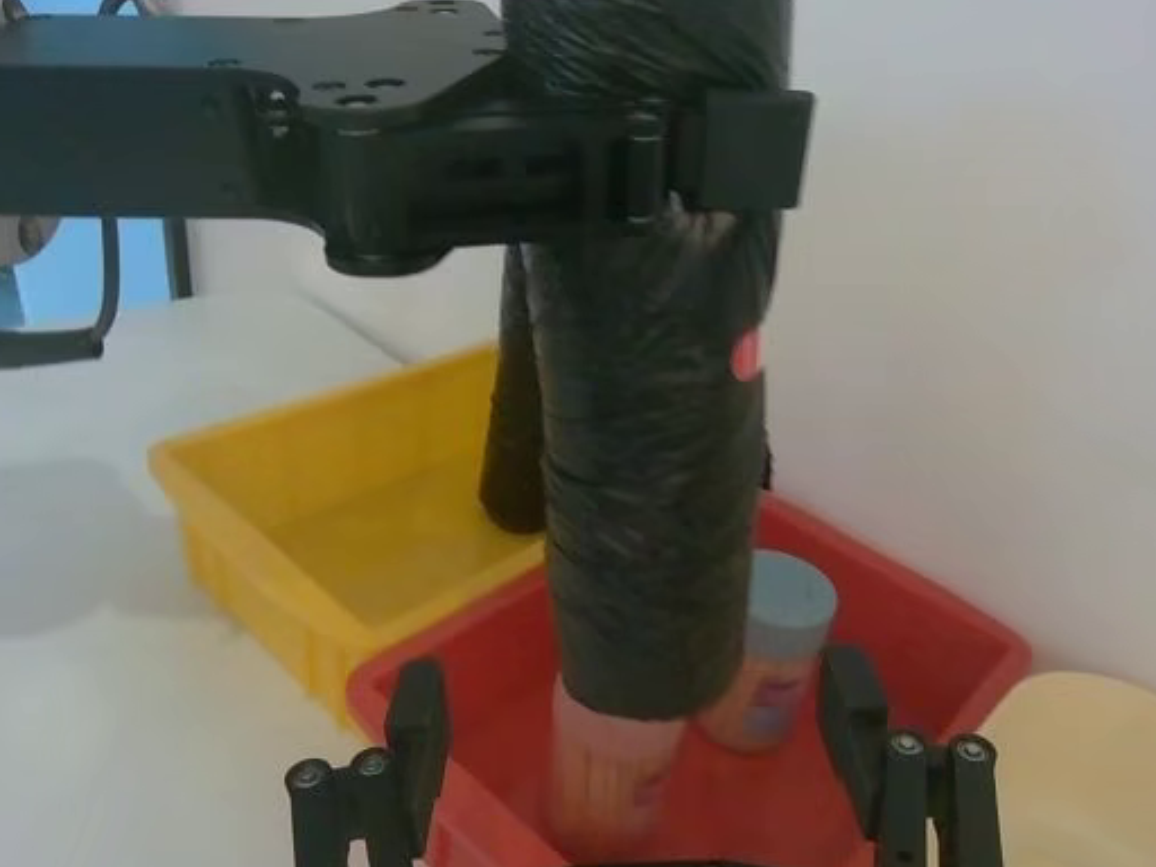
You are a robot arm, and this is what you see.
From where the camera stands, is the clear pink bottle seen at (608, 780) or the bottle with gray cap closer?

The clear pink bottle.

